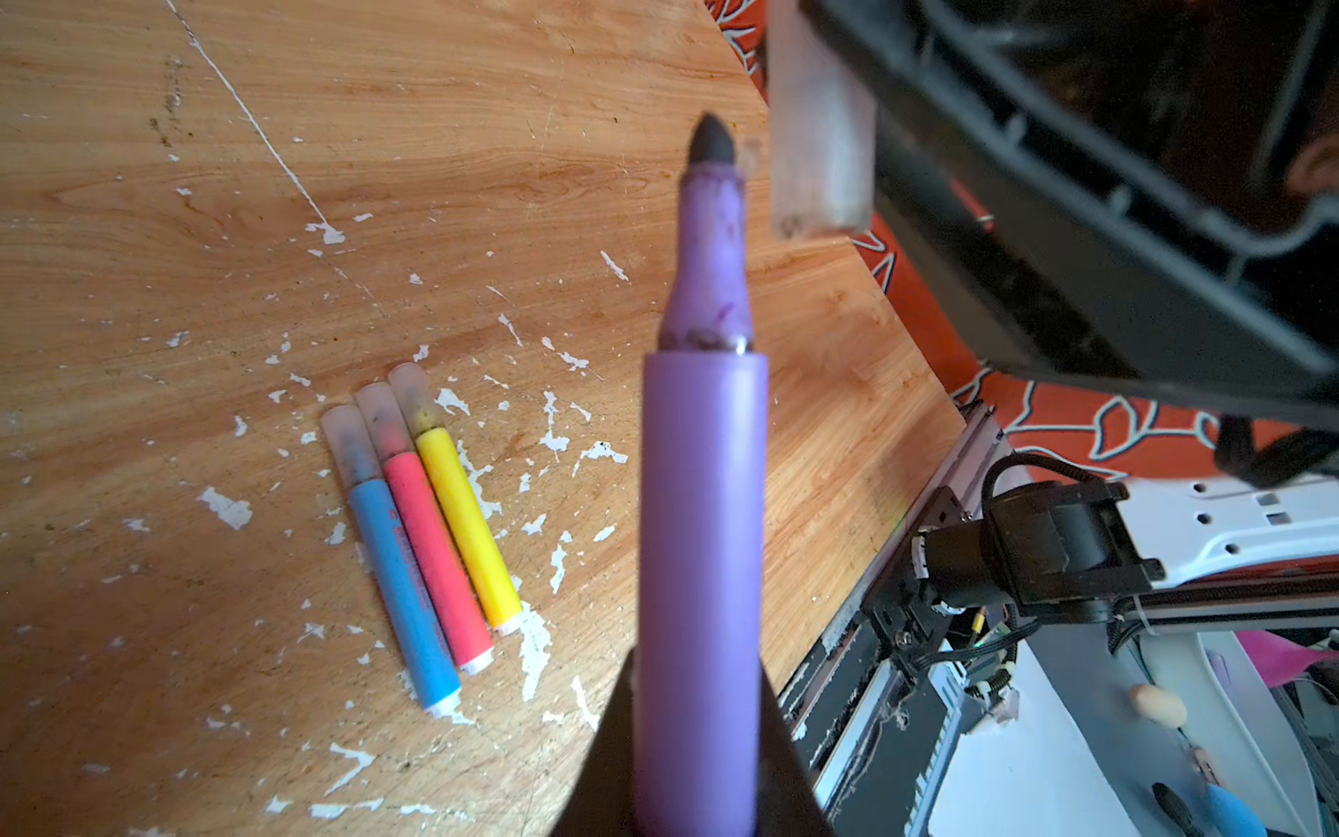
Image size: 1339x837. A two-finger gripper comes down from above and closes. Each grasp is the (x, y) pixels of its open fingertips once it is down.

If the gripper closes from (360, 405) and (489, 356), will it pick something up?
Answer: No

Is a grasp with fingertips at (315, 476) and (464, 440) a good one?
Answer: Yes

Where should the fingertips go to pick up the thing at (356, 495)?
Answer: [[334, 555], [492, 490]]

